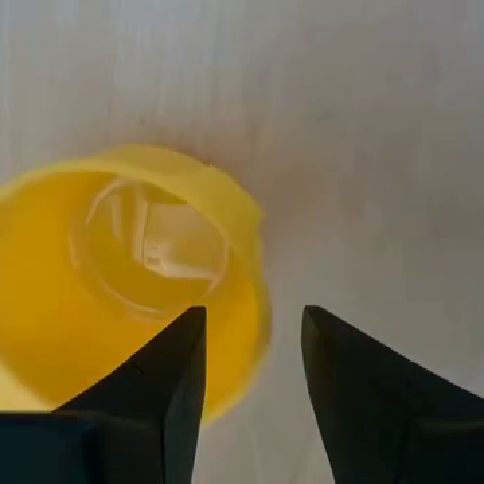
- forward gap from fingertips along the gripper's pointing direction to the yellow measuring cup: 4.7 cm
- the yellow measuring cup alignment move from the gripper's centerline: Left 4.5 cm; up 0.5 cm
